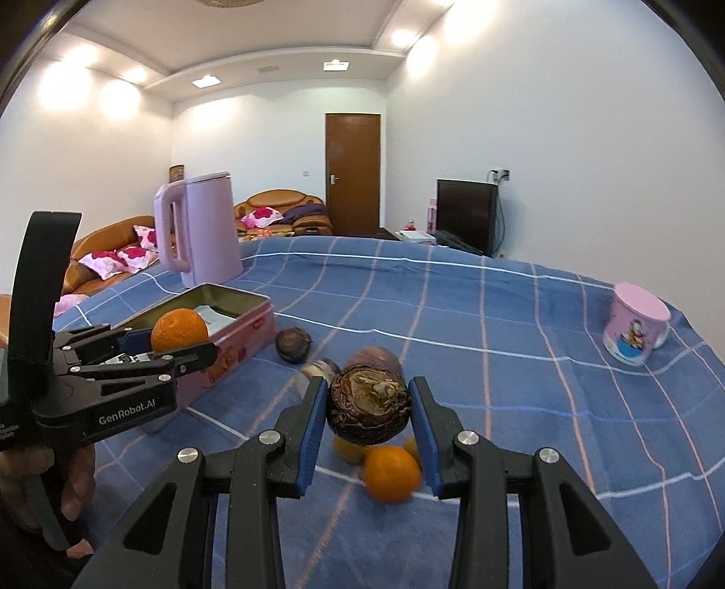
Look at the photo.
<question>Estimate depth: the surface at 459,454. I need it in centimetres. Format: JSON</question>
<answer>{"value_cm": 7}</answer>
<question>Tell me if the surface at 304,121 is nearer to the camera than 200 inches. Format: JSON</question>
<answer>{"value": true}</answer>
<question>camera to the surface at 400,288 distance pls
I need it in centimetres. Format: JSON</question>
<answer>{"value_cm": 43}</answer>
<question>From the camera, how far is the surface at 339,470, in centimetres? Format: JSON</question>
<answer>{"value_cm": 17}</answer>
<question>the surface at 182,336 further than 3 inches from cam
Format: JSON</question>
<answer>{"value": true}</answer>
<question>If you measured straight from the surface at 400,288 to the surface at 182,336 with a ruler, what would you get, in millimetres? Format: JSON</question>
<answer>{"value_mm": 325}</answer>
